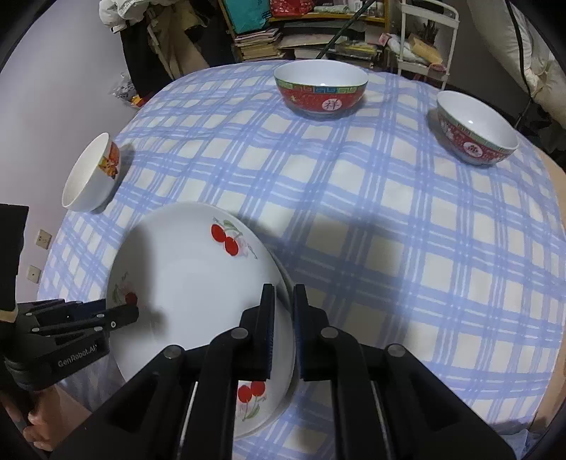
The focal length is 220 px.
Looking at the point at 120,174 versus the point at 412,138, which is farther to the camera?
the point at 120,174

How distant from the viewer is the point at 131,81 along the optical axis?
2.284 feet

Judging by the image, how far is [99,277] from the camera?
0.21 meters

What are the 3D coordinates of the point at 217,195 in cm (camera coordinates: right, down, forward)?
(-6.5, -4.0, 21.0)

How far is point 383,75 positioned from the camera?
0.854 ft

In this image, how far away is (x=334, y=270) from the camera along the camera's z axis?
164 mm

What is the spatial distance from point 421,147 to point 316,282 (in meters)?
0.18

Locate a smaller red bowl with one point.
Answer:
(476, 127)

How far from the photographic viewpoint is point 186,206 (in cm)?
15.2

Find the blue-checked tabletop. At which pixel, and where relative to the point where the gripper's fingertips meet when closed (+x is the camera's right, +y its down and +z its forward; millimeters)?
(407, 219), offset (107, -49, 38)

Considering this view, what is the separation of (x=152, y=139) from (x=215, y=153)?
15.1 centimetres

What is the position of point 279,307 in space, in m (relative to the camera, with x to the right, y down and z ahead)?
(-0.001, 0.040, 0.116)

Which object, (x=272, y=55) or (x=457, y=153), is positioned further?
(x=272, y=55)

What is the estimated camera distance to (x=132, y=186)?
0.25m

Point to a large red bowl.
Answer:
[321,93]

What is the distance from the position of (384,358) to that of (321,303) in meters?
0.10

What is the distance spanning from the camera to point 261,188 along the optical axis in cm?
20.2

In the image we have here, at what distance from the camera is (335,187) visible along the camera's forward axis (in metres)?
0.19

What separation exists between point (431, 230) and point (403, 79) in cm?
27.3

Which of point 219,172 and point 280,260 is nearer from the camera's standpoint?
point 280,260
